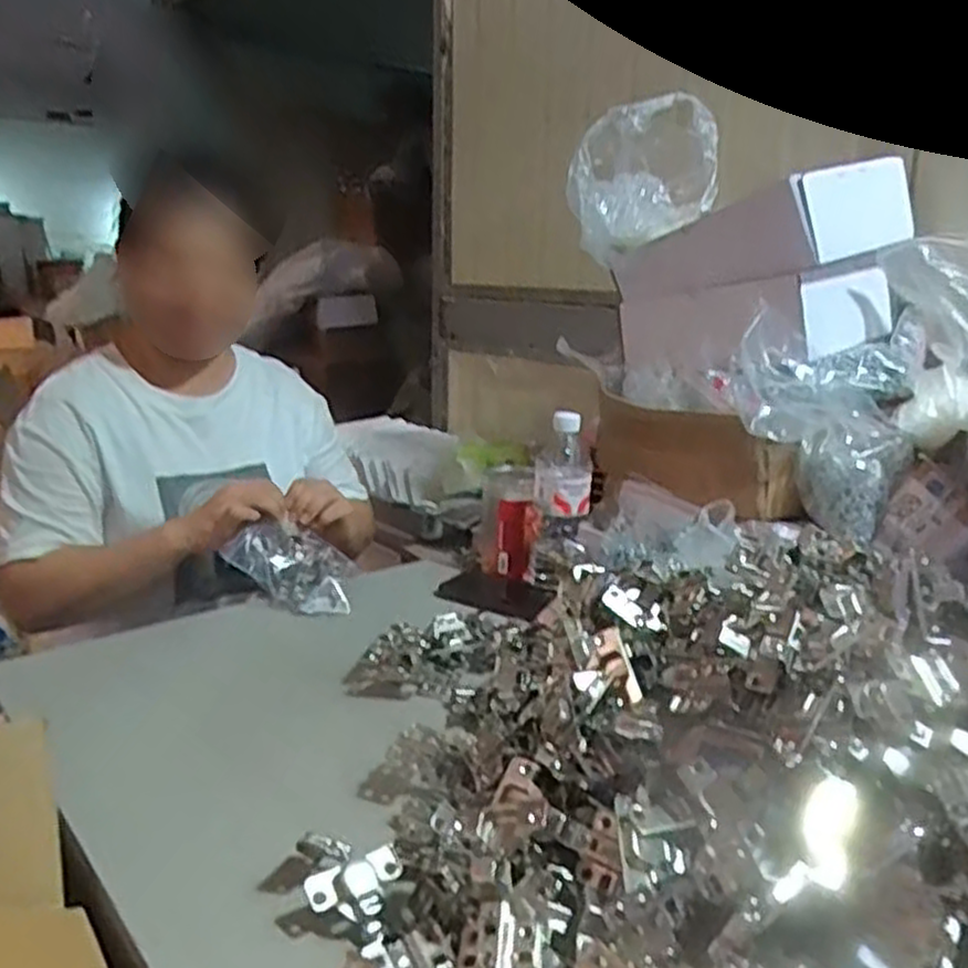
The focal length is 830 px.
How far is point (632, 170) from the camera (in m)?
1.056
